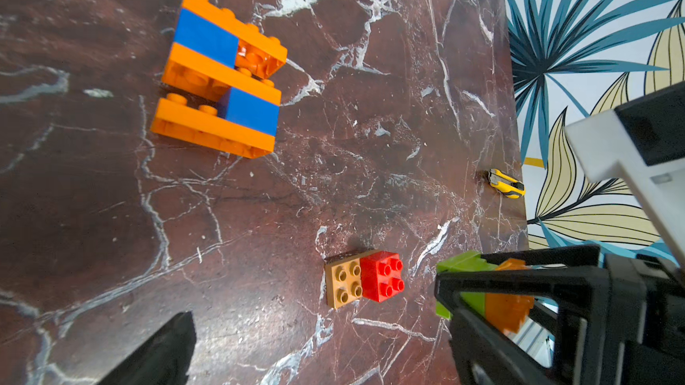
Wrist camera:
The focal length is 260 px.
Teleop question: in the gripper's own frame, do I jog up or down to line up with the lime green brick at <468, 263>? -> Down.
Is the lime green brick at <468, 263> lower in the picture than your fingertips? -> No.
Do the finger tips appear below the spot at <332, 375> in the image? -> No.
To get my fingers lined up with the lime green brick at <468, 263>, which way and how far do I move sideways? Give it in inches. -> Right 4.1 inches.
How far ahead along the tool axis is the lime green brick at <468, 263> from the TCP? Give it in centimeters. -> 7.6 centimeters.
